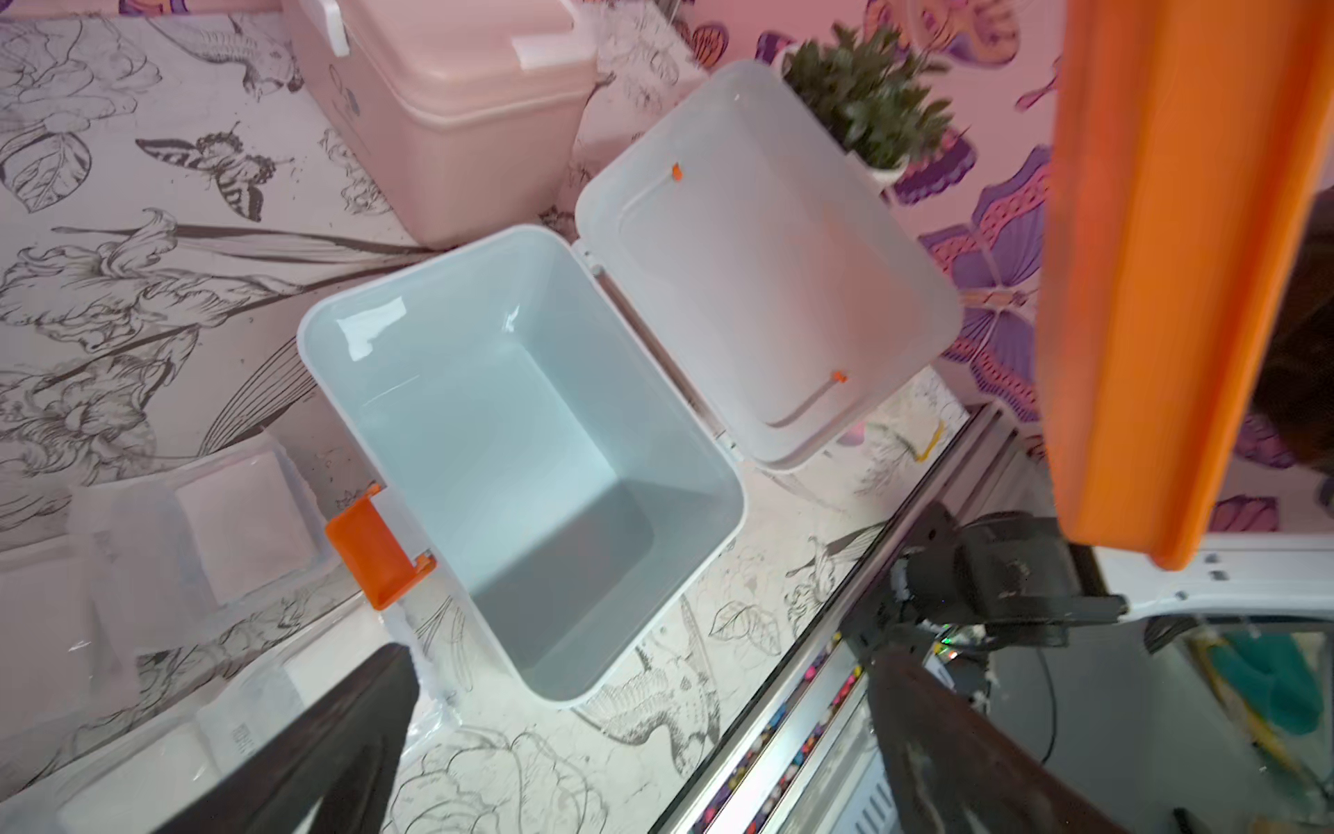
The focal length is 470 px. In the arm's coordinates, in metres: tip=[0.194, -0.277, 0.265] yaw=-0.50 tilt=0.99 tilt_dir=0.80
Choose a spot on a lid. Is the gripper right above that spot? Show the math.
Lid: at (794, 302)
Going straight down, the gripper lands at: (501, 665)
Error right in the picture ≈ 0.148 m
Error up in the picture ≈ 0.203 m
Picture right, in the arm's axes = (cos(yaw), sin(yaw)) = (cos(-0.50), sin(-0.50)) = (0.878, -0.479)
Picture up, in the arm's axes = (-sin(yaw), cos(yaw)) = (0.479, 0.878)
Move = error right × picture right + error up × picture up = 0.148 × (0.878, -0.479) + 0.203 × (0.479, 0.878) = (0.227, 0.107) m
New position = tip + move = (0.194, -0.277) + (0.227, 0.107) = (0.421, -0.170) m
Length of the move = √(0.227² + 0.107²) = 0.251 m
Lined up (within 0.02 m)? 0.251 ≥ 0.02, so no
